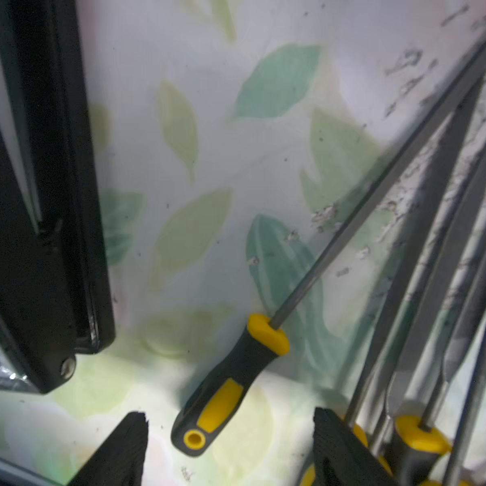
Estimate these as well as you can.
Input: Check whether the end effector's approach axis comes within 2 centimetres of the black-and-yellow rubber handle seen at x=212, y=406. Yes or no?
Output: Yes
